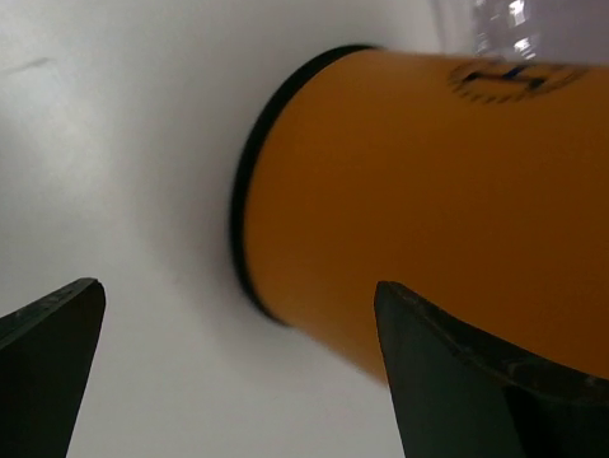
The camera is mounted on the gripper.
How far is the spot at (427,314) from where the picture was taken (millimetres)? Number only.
115
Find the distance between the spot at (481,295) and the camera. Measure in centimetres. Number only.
21.9
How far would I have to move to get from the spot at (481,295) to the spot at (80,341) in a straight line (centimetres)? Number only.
16.2
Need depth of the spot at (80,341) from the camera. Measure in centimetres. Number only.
12.8
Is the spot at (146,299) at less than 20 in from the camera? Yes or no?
Yes.
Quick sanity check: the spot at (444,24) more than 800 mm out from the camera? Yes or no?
No.
